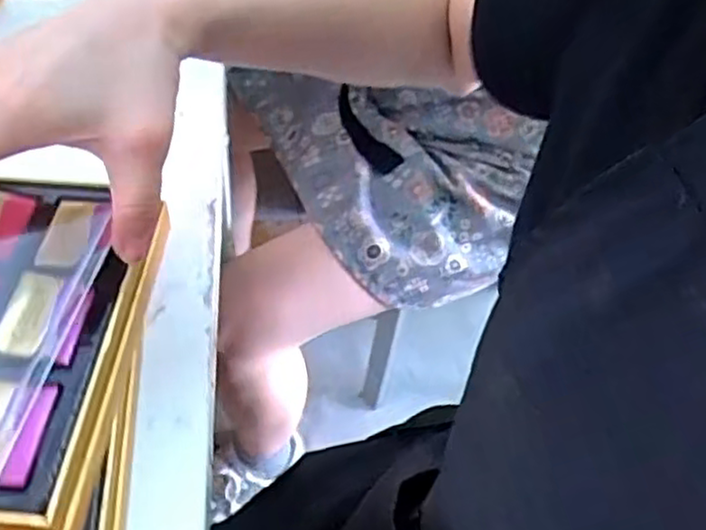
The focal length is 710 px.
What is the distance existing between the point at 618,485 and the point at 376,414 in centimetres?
98.8

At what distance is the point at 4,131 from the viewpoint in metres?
0.261

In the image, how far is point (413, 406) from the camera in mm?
1181

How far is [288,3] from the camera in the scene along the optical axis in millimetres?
337

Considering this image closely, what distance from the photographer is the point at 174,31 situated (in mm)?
290

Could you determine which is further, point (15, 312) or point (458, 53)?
point (458, 53)

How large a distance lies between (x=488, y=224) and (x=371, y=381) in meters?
0.548

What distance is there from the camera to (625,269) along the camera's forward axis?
0.676 ft

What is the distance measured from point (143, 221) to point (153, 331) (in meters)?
0.085

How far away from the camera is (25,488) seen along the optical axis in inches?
9.87

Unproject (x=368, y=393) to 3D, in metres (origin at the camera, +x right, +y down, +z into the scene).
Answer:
(0.025, 0.213, 1.212)

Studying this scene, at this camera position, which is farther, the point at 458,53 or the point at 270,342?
the point at 270,342

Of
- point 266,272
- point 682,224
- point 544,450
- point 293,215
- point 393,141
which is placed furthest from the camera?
point 293,215

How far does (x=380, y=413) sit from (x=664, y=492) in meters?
1.001

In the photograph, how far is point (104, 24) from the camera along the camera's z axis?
280mm

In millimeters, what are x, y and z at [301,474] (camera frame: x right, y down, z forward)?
(-40, 156, 544)

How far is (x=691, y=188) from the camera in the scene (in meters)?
0.188

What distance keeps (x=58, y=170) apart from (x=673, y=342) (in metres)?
0.279

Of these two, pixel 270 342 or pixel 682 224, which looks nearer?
pixel 682 224

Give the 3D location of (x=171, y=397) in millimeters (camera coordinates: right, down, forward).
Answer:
(-88, 64, 345)

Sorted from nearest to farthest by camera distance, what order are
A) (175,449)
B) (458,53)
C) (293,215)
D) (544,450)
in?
(544,450) < (175,449) < (458,53) < (293,215)

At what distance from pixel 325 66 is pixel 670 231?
237 millimetres

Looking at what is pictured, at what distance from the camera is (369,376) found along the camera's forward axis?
47.44 inches
